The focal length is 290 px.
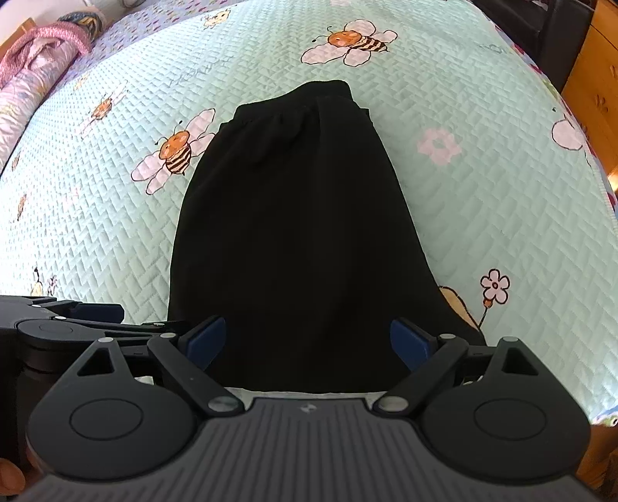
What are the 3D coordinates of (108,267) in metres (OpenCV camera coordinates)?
(-0.240, 0.018, 0.282)

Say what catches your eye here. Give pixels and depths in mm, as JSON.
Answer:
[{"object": "bedspread", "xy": [482, 201], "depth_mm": 230}]

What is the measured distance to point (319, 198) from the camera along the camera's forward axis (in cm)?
22.7

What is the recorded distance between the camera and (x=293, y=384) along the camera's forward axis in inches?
7.90

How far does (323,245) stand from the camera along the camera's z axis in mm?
215

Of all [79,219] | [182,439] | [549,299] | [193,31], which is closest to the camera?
[182,439]

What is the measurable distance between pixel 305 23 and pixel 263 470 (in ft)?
1.973

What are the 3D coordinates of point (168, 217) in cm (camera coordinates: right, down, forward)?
(-15.6, -3.9, 28.9)

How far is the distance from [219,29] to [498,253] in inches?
26.98

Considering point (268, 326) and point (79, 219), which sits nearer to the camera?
point (268, 326)

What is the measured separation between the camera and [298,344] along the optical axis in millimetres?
204

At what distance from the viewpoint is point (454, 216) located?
0.757 feet

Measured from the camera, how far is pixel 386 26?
36.8 centimetres

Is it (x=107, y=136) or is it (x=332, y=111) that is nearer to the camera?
(x=332, y=111)

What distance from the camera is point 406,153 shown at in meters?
0.264

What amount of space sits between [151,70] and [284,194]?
0.532m

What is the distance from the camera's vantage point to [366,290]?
0.666 ft

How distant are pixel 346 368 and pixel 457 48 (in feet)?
1.509
